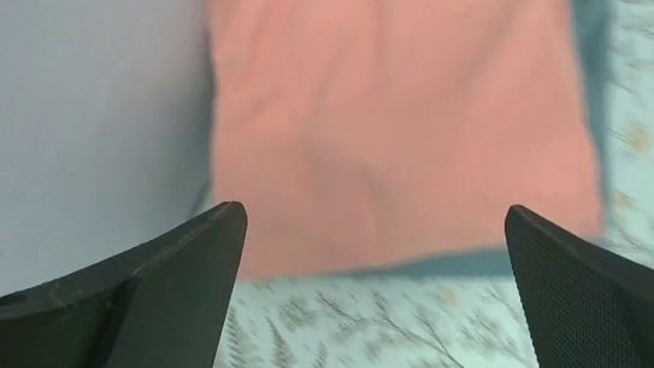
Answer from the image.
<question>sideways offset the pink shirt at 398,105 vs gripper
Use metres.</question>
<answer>0.014 metres right</answer>
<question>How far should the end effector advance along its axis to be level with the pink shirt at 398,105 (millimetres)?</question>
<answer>roughly 133 millimetres</answer>
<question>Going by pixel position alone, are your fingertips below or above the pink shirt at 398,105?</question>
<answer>below</answer>
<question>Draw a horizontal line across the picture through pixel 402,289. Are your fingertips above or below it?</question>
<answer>above</answer>
